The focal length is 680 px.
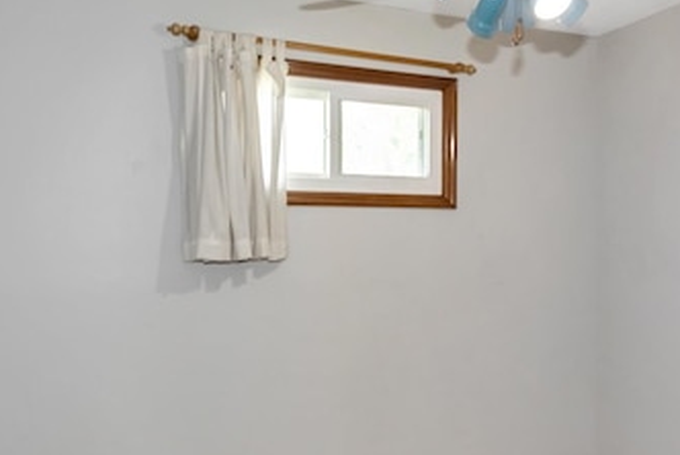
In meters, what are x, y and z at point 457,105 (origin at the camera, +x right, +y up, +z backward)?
(0.57, 0.58, -3.25)

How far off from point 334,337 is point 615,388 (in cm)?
152

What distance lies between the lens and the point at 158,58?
9.30 ft

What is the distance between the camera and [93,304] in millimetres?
2743

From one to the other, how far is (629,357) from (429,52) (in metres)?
1.80

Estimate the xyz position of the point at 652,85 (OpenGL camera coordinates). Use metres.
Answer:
(1.50, 0.69, -3.14)

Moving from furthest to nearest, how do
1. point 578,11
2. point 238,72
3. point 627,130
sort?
point 627,130, point 238,72, point 578,11

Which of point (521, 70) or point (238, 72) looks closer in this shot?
point (238, 72)

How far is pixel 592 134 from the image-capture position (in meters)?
3.51

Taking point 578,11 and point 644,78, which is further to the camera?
point 644,78

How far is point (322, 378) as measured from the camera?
118 inches

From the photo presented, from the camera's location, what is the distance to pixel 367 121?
10.4 feet

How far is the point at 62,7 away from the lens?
273cm

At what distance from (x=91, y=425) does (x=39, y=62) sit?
1.36m

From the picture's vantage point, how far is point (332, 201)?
3.02 metres

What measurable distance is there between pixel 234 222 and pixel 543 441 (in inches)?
76.5

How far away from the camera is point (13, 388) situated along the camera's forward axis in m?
2.65

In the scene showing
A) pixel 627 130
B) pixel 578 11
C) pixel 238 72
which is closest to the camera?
pixel 578 11

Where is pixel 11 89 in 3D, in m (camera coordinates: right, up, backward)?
(-1.16, 0.49, -2.67)

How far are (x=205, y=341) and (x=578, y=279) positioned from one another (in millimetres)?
1901

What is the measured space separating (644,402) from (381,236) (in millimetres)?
1536

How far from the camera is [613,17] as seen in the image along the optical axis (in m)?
3.18
